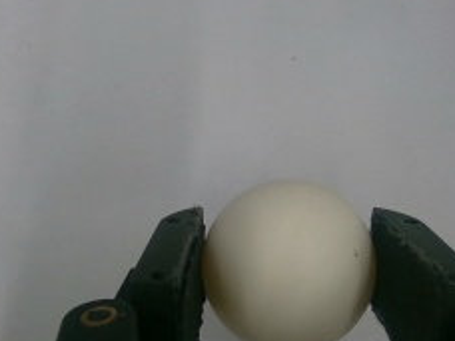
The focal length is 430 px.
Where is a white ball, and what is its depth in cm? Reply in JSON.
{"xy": [288, 260], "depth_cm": 7.7}
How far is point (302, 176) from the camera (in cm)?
15.1
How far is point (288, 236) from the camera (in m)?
0.079
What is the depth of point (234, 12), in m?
0.169
